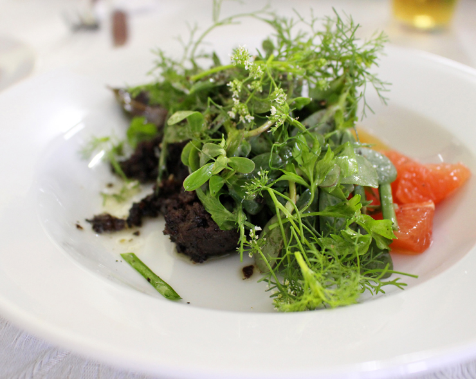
What's the physical length of the black crumb seen at (107, 223)? Use centimeters.
1.8
To grasp the black crumb seen at (107, 223), what opening width is needed? Use centimeters.
0.8
distance camera the black crumb seen at (107, 223)
Use centimeters.
22.2
